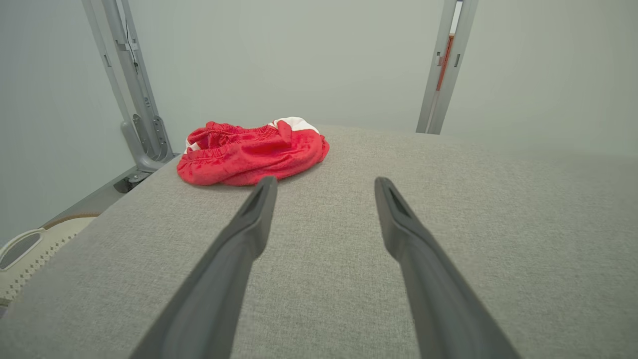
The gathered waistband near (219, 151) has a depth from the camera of 13.5in.
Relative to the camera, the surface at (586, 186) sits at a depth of 13.1in.
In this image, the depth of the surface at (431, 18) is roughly 25.8in.
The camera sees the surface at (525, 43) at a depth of 25.0in.
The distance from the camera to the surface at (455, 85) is 28.4in.
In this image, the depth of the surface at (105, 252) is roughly 9.7in.
